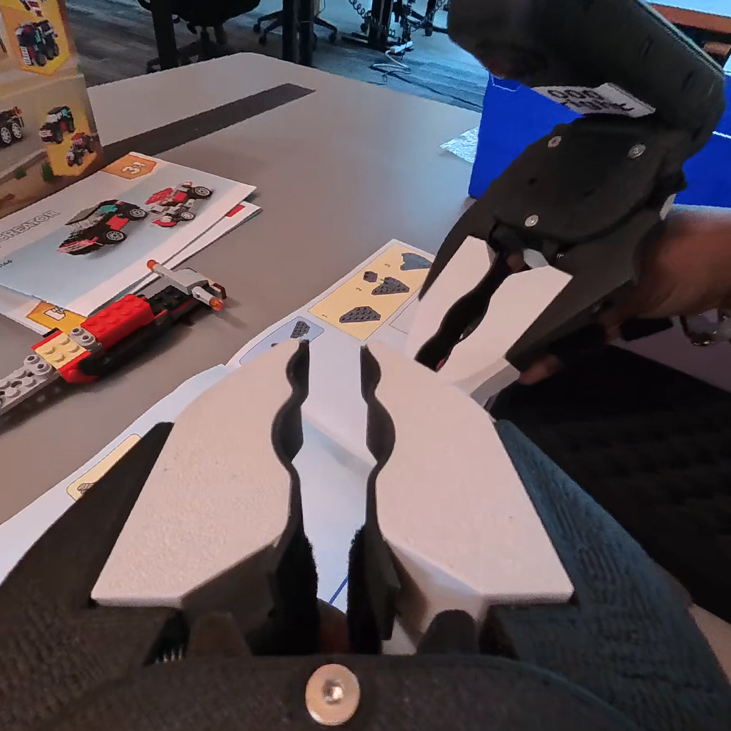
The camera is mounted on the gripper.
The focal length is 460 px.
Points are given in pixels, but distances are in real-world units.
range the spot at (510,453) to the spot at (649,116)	16.6 cm
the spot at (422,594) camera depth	6.8 cm
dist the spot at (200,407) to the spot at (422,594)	5.8 cm
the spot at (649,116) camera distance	18.4 cm
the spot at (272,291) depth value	30.2 cm
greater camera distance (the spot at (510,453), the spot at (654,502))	the spot at (654,502)
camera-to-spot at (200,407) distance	9.6 cm
